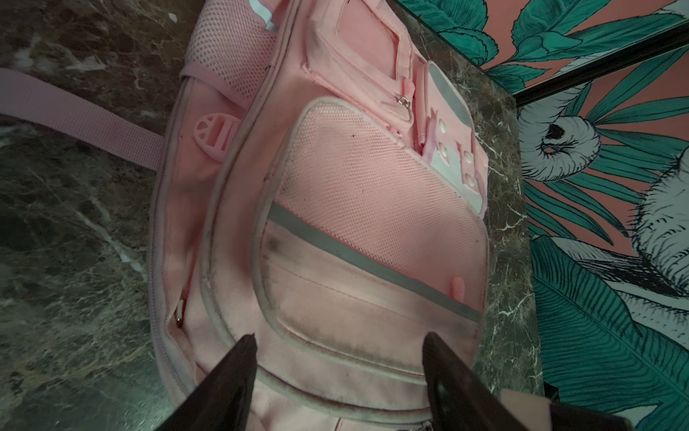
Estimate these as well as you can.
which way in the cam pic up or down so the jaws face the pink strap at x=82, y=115 Up
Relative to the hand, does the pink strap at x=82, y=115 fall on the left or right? Left
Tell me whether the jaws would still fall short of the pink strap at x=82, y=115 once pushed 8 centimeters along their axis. Yep
